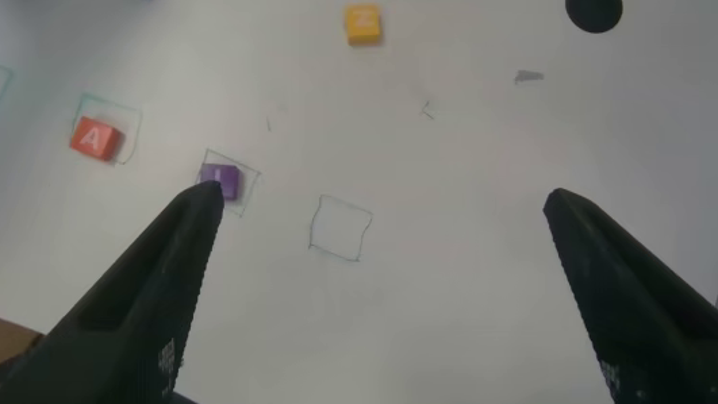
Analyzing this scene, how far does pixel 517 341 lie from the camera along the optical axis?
399 millimetres

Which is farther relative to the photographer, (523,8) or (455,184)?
(523,8)

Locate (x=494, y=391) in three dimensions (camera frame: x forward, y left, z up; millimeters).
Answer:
(392, -122, -171)

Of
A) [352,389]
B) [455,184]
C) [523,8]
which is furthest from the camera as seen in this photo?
[523,8]

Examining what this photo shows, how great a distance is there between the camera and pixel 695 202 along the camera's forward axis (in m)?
0.43

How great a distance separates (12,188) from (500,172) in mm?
441

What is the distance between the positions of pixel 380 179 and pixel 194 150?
0.562 feet

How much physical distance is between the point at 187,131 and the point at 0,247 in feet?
0.62

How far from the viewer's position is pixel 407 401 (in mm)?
384

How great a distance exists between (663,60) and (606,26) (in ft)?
0.22

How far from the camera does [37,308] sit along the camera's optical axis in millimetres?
367

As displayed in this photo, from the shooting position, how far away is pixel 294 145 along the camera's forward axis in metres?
0.40

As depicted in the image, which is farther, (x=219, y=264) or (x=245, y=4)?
(x=245, y=4)

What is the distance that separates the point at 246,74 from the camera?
0.41 metres

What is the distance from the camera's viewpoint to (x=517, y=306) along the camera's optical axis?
403 mm

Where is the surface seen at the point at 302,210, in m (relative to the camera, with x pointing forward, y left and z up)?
(0.397, 0.051, -0.008)

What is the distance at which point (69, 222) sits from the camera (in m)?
0.38

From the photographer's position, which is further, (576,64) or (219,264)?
(576,64)

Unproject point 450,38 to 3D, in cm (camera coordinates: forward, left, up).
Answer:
(42.9, -8.8, 15.7)

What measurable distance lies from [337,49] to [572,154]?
24.6 cm

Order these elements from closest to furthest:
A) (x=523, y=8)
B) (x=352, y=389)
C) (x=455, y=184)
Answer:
(x=352, y=389), (x=455, y=184), (x=523, y=8)

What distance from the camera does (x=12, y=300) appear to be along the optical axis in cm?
36.6

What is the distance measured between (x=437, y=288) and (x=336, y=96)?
7.88 inches
